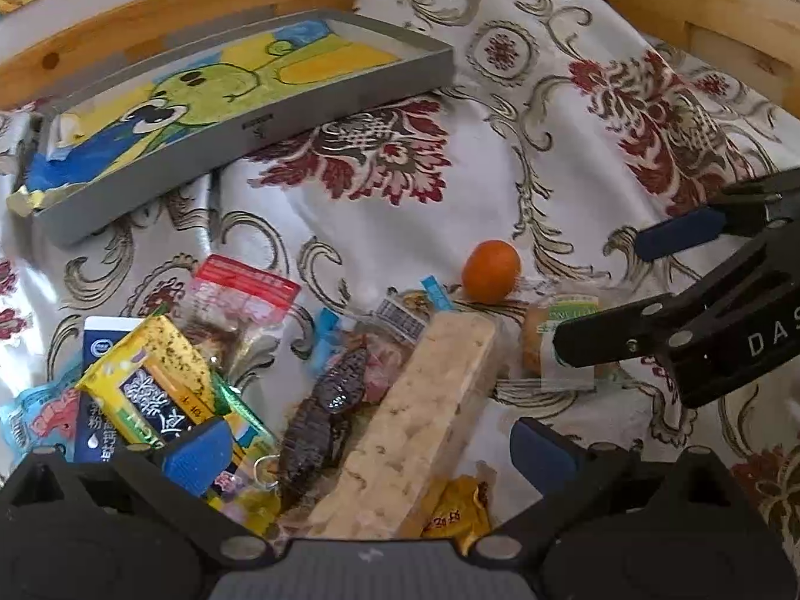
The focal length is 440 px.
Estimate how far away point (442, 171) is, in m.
0.280
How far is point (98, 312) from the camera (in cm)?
24.5
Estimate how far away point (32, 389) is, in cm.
19.3
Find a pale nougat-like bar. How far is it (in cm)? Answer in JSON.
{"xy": [392, 478], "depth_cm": 15.2}
